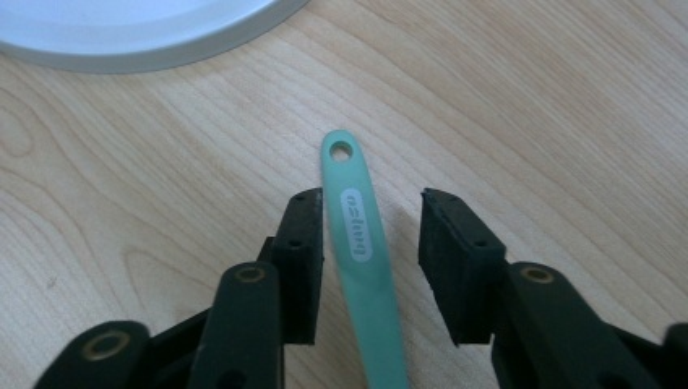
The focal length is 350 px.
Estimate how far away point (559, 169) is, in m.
0.131
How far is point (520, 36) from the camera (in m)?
0.141
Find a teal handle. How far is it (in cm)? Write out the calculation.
Pixel: (357, 232)
Endpoints: (339, 265), (388, 255)
Span in the image = √((388 - 339)² + (265 - 255)²) = 50 px
Actual span ≈ 1.7 cm
Distance from the camera = focal length · actual span / span in the image = 350 · 1.7 / 50 = 11.9 cm
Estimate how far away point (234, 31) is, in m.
0.131
